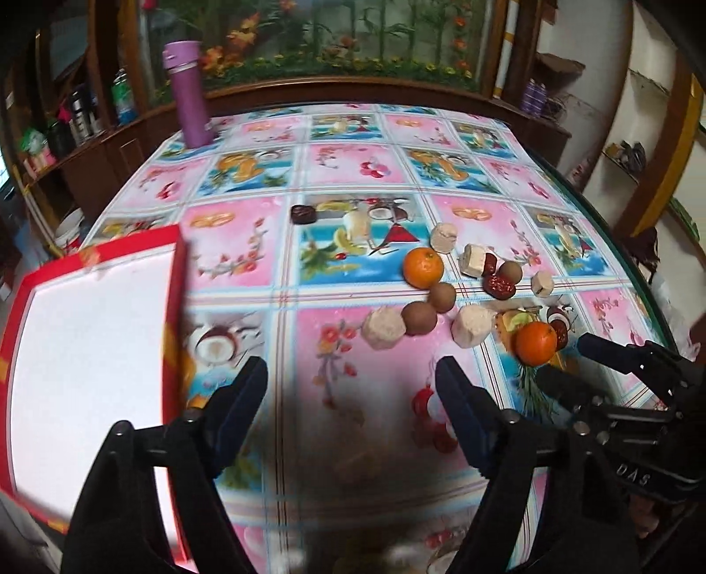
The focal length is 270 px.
**From the spot at pixel column 374, row 373, how far is the spot at pixel column 277, row 280? Measure in metres. Just the number.**
0.104

**What's the depth to the spot at pixel column 215, row 380? Measure in metres. Just the number.**
0.156

**Is the spot at pixel column 469, row 294 farther from the camera than the spot at pixel column 161, row 224, or is it the other way around?**
spot at pixel column 161, row 224

**How far away does the spot at pixel column 277, row 280 sit from the point where this was shot? Measure in metres. Just the number.**
0.210

**Let me know the depth of the spot at pixel column 243, row 449. Measure in metres. Just the number.**
0.131

